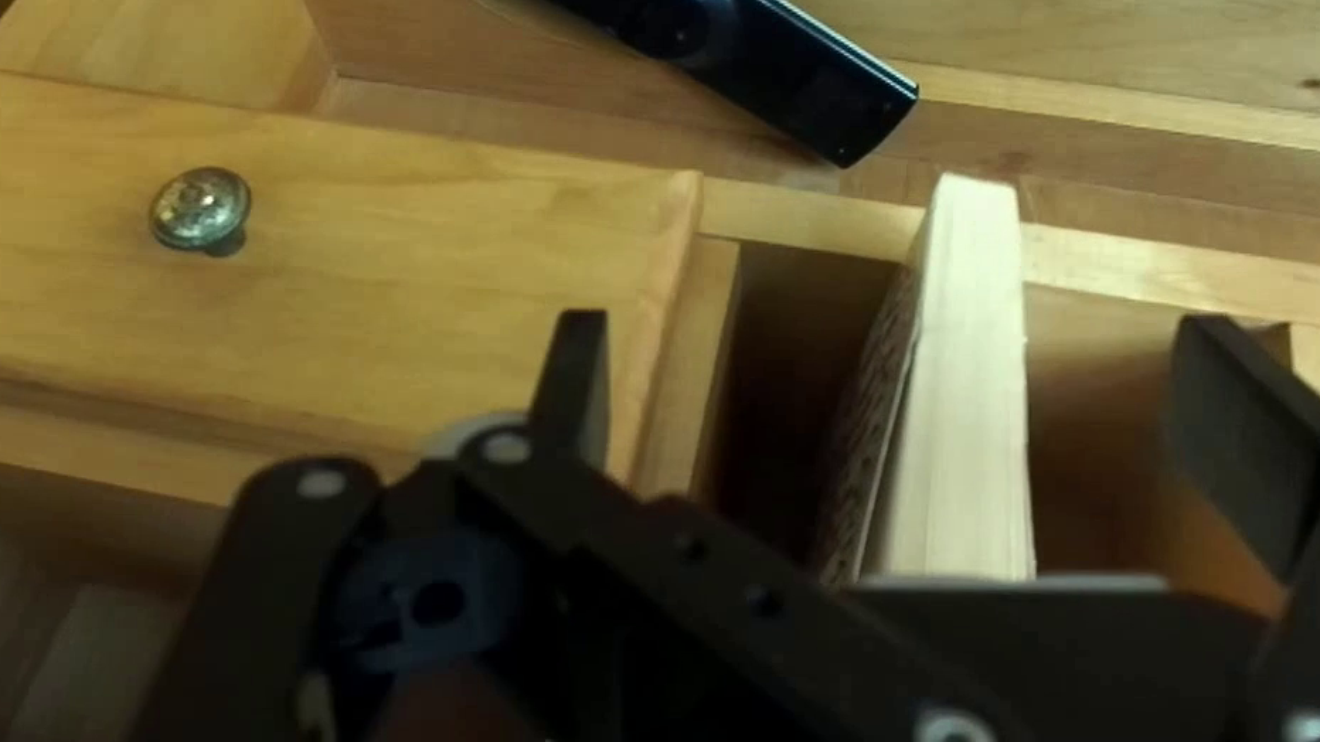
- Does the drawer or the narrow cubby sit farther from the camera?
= narrow cubby
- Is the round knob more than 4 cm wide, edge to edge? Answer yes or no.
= no
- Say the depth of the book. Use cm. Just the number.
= 19.6
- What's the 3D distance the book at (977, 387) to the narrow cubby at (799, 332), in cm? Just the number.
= 9.7
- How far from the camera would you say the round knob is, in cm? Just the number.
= 22.5
